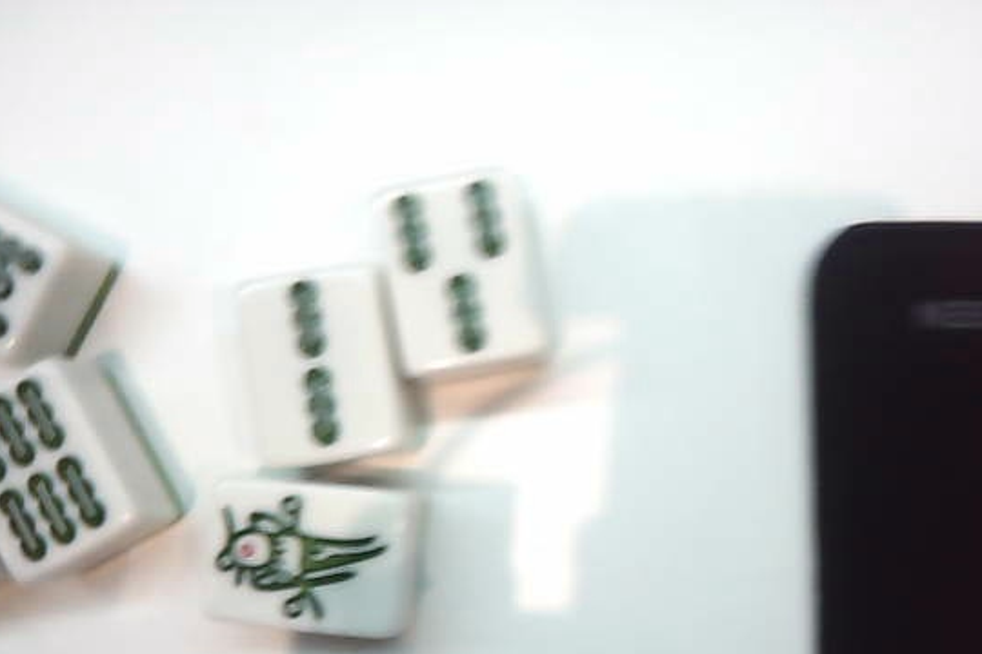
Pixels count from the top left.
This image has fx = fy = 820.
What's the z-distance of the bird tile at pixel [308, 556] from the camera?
18.2 centimeters from the camera.
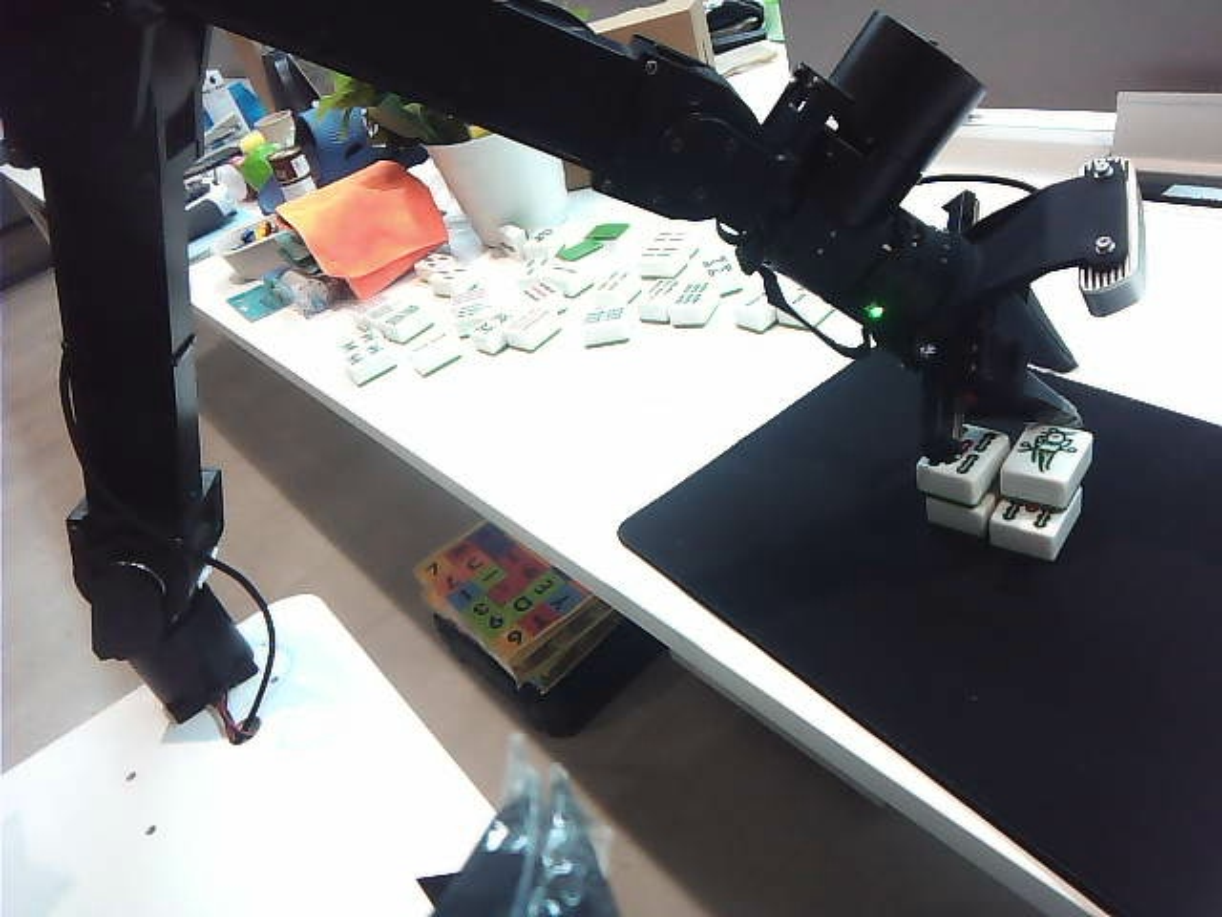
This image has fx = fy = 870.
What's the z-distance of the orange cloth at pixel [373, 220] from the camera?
101.4 centimeters from the camera.
